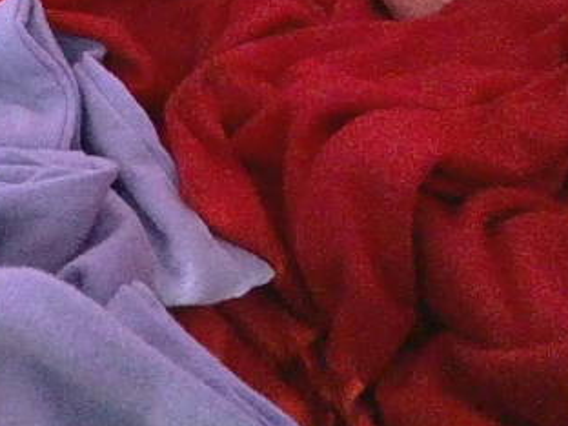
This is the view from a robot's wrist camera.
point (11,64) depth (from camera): 15.8 cm.
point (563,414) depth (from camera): 12.7 cm.
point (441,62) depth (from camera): 17.9 cm.
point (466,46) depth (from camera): 18.1 cm.
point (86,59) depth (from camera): 16.7 cm.
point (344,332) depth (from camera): 14.5 cm.
